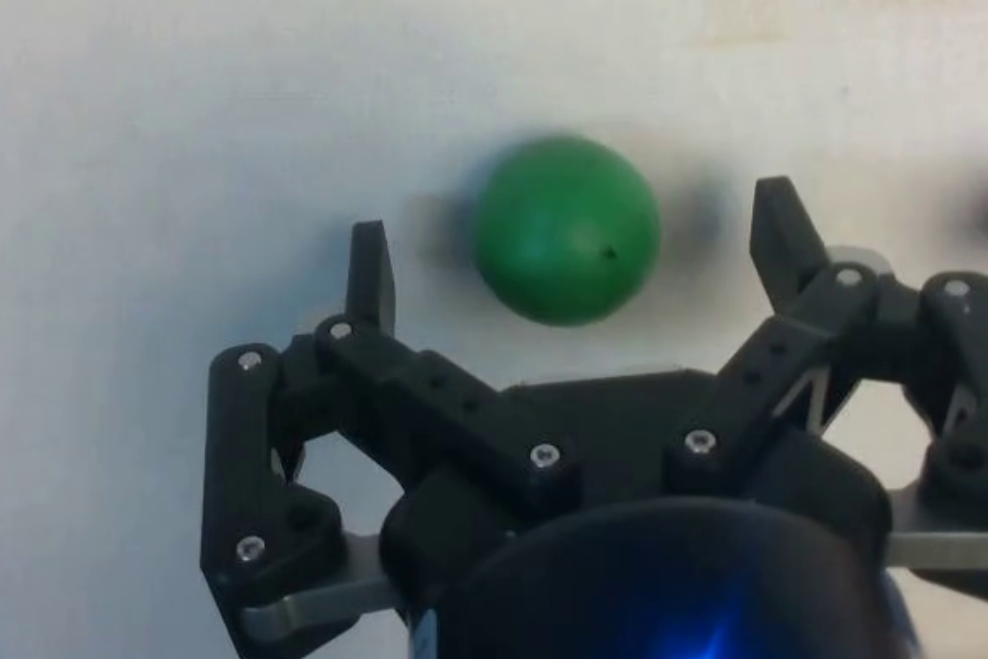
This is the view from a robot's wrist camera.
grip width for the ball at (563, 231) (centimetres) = 4.3
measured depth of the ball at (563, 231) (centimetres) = 22.5
